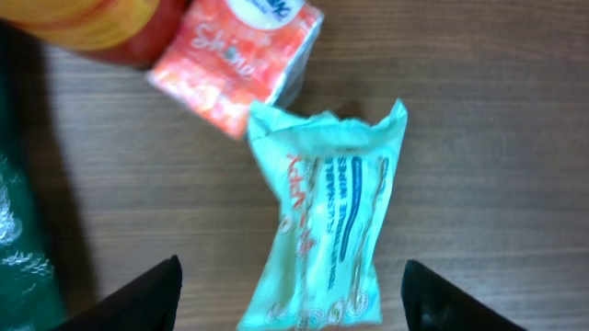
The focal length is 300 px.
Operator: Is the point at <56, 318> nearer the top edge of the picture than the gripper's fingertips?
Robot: No
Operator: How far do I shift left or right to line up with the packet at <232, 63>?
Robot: Left 0.028 m
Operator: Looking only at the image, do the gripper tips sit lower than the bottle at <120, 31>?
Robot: Yes
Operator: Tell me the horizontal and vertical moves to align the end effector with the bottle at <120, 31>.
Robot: Left 0.064 m, then up 0.070 m
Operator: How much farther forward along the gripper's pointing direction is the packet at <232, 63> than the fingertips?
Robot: Around 0.074 m
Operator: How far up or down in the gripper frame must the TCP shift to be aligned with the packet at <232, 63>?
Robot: Up 0.056 m
